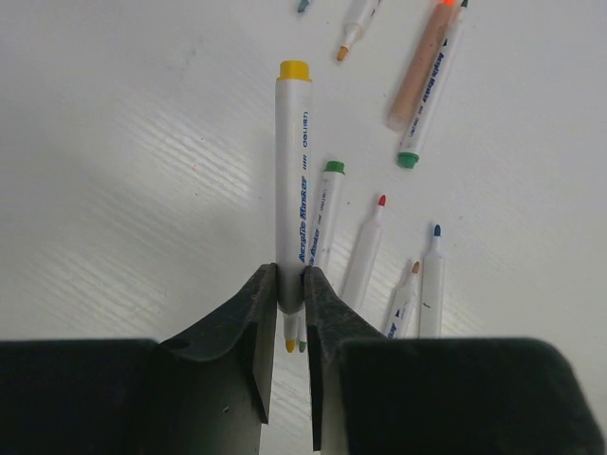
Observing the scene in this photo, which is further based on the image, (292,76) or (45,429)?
(292,76)

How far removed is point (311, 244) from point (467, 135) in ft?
0.41

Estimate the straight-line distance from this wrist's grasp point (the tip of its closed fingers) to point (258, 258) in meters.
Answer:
0.07

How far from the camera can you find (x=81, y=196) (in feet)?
0.63

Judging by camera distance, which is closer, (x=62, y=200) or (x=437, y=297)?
(x=62, y=200)

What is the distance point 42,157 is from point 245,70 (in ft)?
0.38

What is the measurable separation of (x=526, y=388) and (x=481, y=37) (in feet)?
0.87

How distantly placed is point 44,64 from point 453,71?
0.23 meters

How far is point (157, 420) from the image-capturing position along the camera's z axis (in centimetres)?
4.1

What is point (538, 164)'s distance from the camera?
25.1 cm

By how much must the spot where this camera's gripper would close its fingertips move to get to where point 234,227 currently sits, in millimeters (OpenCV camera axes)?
(-35, -19, 61)

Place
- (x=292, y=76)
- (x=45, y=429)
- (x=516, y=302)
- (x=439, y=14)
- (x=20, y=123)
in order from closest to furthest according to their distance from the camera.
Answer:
(x=45, y=429) → (x=292, y=76) → (x=20, y=123) → (x=439, y=14) → (x=516, y=302)

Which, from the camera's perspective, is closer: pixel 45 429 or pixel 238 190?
pixel 45 429

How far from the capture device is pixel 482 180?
0.795 feet

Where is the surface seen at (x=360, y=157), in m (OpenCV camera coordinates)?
(0.033, -0.045, 0.224)

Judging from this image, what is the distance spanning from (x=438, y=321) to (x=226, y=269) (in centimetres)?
13.6

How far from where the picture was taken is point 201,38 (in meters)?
0.20

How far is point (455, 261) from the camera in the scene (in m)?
0.24

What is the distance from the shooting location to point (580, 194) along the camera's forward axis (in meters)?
0.26

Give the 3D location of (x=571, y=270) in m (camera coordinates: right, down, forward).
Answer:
(0.188, 0.027, 0.260)

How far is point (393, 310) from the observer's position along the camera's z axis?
23.3cm

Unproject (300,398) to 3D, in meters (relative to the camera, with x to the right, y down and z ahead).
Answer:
(-0.004, 0.100, 0.224)

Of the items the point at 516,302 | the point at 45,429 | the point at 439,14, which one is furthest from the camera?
the point at 516,302

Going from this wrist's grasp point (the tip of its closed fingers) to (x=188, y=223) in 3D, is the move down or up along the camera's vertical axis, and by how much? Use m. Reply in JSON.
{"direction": "up", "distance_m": 0.022}

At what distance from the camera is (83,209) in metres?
0.19

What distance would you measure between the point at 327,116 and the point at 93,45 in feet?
0.42

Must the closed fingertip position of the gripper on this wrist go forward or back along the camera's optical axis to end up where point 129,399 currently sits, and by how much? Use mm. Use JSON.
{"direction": "back", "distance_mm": 115}
